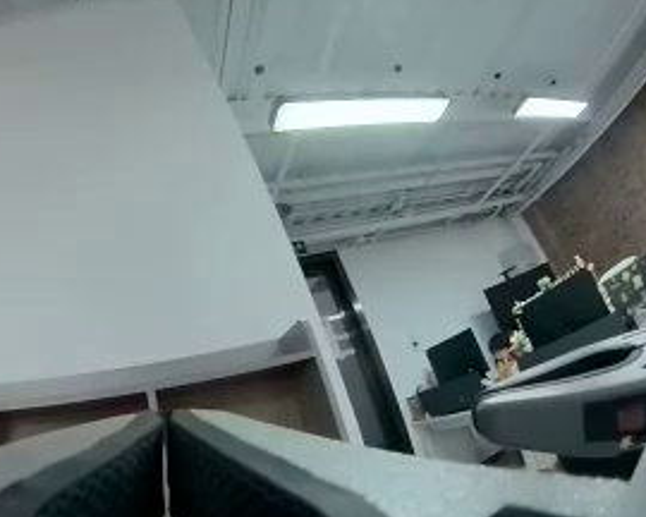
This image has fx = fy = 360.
Q: Depth reading at the spot at pixel x=178, y=427? A rough figure will do. Tell me briefly.
A: About 0.09m from the camera.
Q: Compared with the spot at pixel x=484, y=269, is the spot at pixel x=3, y=39 closer to the camera?
A: Yes.
Q: What depth does the camera see the spot at pixel x=482, y=276 at? A rough figure will do. Tell me briefly.
A: 4.91m.
Q: Estimate the camera's range to the spot at pixel x=233, y=92. A rough figure will do. Tell me briefly.
A: The camera is 2.02m from the spot at pixel x=233, y=92.
Q: I want to know how far the spot at pixel x=128, y=391 is from the camera. A rough figure will do. Tell me briefly.
A: The depth is 0.44m.
Q: The spot at pixel x=163, y=269 is how far from the camera? A rough figure will do. Tell me briefly.
A: The depth is 0.68m.
Q: Taking depth into account, what's the distance between the spot at pixel x=163, y=269 and the spot at pixel x=3, y=39? A rough figure will do. Tell me briefly.
A: Roughly 1.19m.
